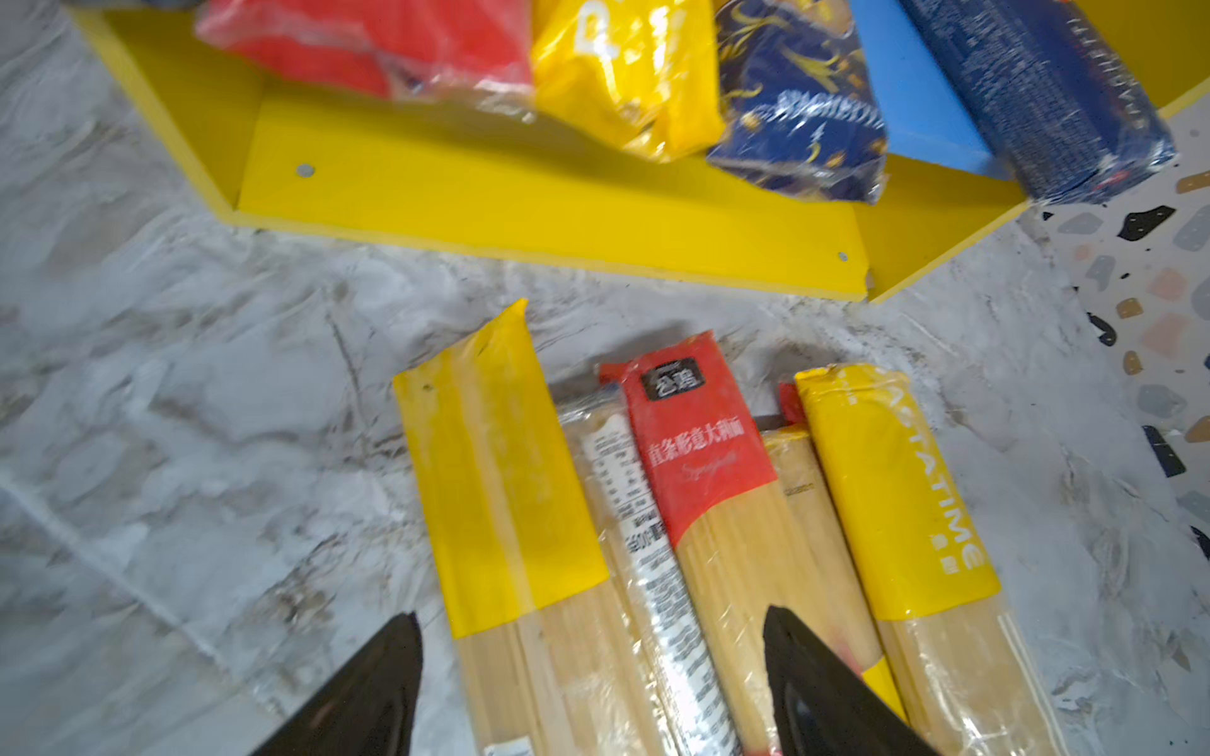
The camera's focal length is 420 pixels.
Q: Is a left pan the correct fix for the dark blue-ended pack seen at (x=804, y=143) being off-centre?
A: no
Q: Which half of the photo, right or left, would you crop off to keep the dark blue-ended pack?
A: left
